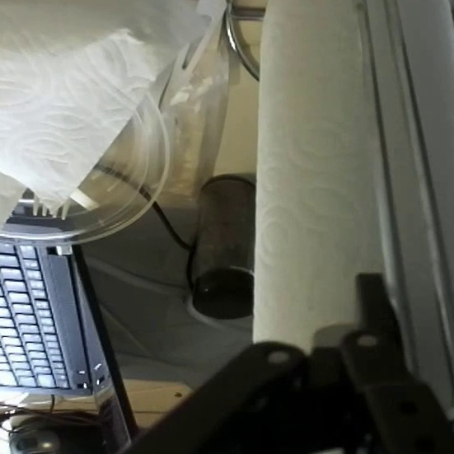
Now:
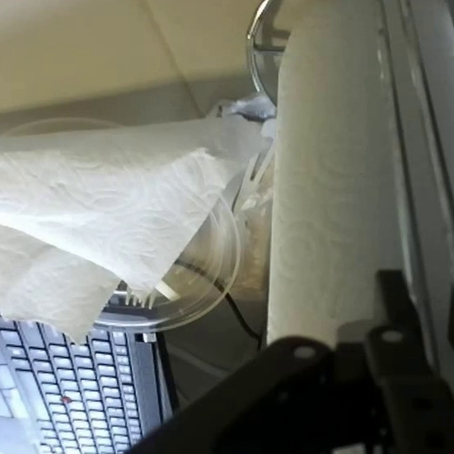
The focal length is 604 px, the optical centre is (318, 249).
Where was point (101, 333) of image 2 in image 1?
[6, 247]
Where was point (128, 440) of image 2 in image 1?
[46, 356]
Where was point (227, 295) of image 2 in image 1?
[155, 203]
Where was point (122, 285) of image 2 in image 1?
[28, 193]
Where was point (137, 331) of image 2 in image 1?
[49, 244]
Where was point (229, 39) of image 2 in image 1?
out of view
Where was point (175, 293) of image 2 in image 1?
[92, 202]
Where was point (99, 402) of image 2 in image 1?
[9, 319]
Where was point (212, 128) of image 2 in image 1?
[135, 3]
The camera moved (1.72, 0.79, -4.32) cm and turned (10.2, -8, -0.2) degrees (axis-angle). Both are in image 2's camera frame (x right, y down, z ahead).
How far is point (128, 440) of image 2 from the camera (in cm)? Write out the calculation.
Match in image 1: (46, 356)
Lens distortion: small
Without the rotation = (46, 356) rotated by (-10.2, 8, 0.2) degrees = (131, 462)
Parallax in y = 462 − 440 = 22 px
Pixels from centre = 462 − 249 = 213 px
Depth = (focal length × move down − pixels from centre × move ahead) ÷ parallax = (604 × 0.79 − 213 × (-4.32)) ÷ 22 = (477.16 − (-920.16)) ÷ 22 = 1397.32 ÷ 22 = 63.5 cm
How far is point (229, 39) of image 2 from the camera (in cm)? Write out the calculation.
Match in image 1: out of view, so can't triangulate
Estimated depth ≈ 33.2 cm
